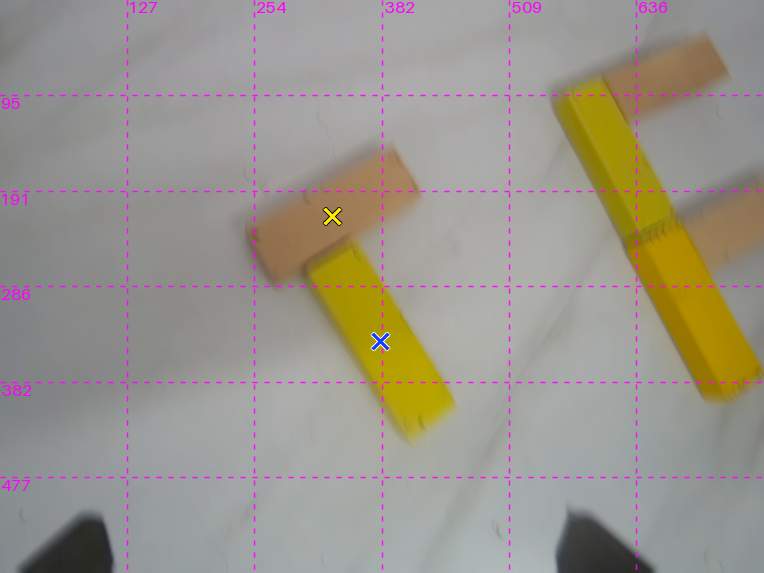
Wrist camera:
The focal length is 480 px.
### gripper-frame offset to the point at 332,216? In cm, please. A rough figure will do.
0cm left; 1cm up; 16cm forward

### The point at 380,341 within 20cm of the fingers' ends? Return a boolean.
true

